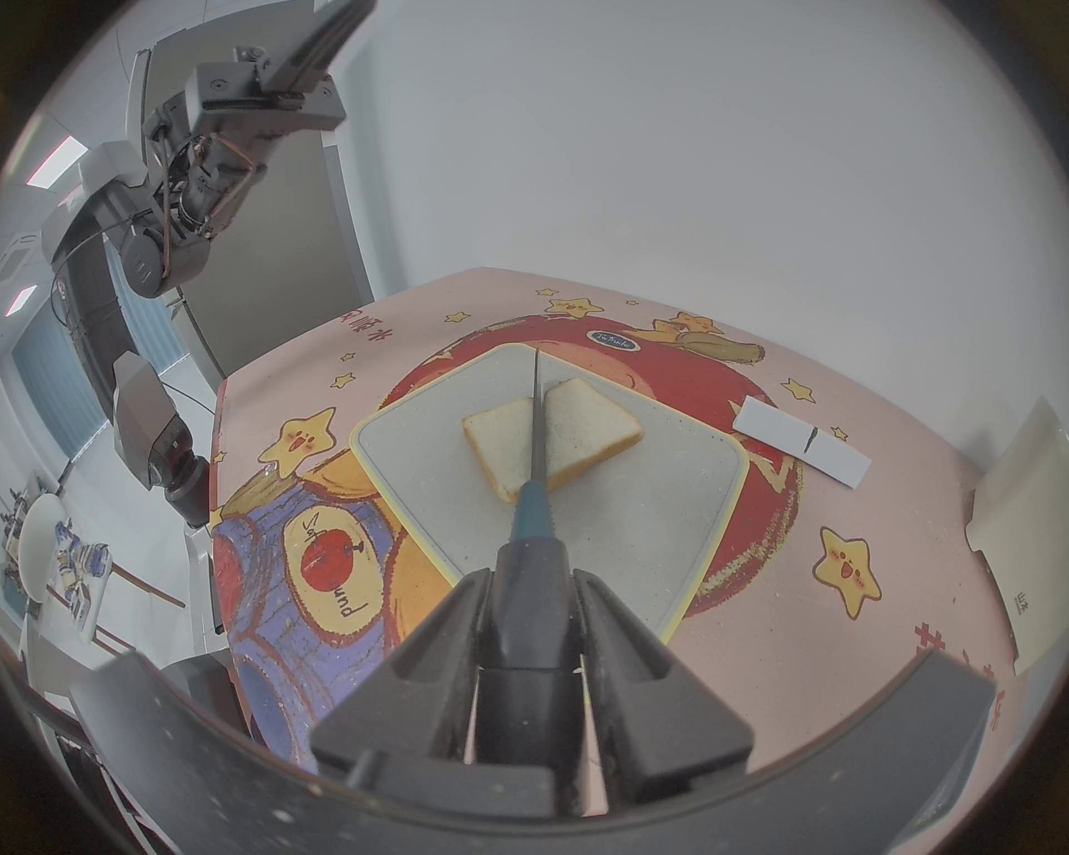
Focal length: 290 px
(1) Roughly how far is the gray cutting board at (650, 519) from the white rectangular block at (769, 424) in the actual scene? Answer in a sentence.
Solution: The Euclidean distance from the gray cutting board at (650, 519) to the white rectangular block at (769, 424) measures 12.8 centimeters.
